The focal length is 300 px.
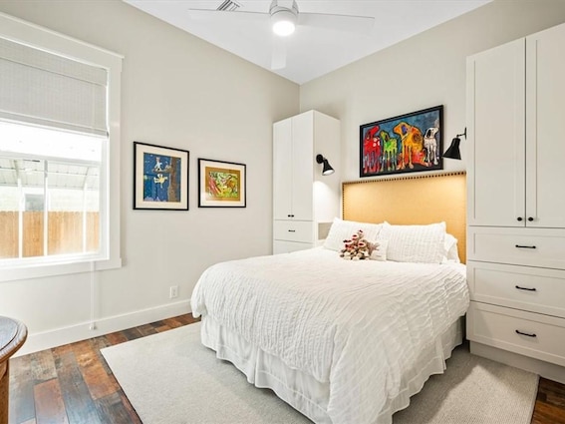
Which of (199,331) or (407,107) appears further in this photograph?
(407,107)

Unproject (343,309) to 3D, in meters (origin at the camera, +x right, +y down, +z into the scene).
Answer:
(0.30, 0.49, 1.48)

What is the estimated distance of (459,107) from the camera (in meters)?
2.94

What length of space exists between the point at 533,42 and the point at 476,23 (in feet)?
3.24

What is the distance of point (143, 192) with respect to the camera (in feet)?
9.99

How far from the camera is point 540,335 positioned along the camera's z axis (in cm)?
205

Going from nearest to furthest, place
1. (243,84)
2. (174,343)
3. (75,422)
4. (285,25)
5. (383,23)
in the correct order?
(75,422)
(285,25)
(174,343)
(383,23)
(243,84)

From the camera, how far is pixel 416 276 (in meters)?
2.06

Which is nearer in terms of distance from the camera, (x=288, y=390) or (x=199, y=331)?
(x=288, y=390)

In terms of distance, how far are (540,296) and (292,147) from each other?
2921 millimetres

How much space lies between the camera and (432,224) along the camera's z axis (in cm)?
282

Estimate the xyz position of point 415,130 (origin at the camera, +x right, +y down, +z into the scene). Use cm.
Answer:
(146, -90, 325)

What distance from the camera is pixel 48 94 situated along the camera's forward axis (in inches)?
98.5

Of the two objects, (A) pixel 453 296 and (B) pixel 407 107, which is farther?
(B) pixel 407 107

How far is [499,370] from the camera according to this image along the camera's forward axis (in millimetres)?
2131

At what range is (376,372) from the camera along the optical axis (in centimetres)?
133

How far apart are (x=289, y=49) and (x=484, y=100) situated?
2.25 meters

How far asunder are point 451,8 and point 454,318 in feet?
9.36

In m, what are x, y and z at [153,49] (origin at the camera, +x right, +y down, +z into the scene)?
(-1.33, -1.68, 3.12)

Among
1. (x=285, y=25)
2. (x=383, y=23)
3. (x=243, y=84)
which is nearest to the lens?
(x=285, y=25)

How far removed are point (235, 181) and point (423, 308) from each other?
8.82 feet

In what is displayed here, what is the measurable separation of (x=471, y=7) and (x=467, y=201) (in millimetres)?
1939

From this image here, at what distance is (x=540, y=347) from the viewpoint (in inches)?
80.8
